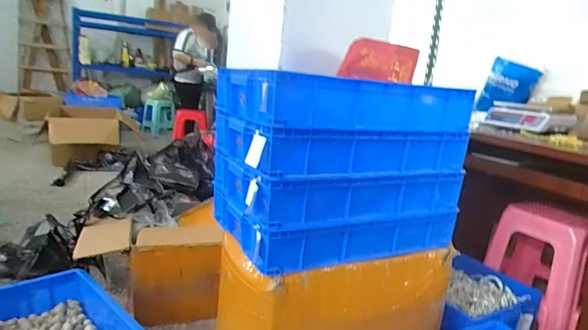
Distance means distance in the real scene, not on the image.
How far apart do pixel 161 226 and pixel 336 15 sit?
982 mm

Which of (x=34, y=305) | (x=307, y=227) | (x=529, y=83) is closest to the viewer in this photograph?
(x=307, y=227)

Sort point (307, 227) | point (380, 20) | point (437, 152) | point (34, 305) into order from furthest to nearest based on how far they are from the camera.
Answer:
point (380, 20) → point (34, 305) → point (437, 152) → point (307, 227)

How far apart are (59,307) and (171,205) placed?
505 millimetres

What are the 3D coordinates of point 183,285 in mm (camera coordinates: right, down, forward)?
(-371, 407, 1339)

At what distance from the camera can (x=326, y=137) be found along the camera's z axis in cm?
85.1

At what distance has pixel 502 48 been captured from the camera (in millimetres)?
1941

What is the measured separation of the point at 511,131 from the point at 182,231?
1358 millimetres

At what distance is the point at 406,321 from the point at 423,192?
1.072 ft

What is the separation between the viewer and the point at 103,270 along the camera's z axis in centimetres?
161.6

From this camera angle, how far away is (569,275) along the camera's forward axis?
1.34 meters

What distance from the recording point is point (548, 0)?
1.77 m

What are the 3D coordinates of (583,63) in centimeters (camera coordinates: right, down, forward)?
(126.6, -44.5, 173.7)

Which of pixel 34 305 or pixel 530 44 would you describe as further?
pixel 530 44

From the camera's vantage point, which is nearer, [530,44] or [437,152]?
[437,152]

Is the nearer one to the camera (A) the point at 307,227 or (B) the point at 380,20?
(A) the point at 307,227

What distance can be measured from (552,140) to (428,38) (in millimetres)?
810

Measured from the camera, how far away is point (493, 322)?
112.2 centimetres

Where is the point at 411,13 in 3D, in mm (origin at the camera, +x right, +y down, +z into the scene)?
(570, -739, 1930)

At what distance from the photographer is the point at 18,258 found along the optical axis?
5.272 ft

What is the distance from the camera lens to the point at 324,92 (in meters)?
0.82

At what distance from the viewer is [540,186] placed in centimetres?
131.0

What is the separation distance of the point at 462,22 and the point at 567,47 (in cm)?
46.5
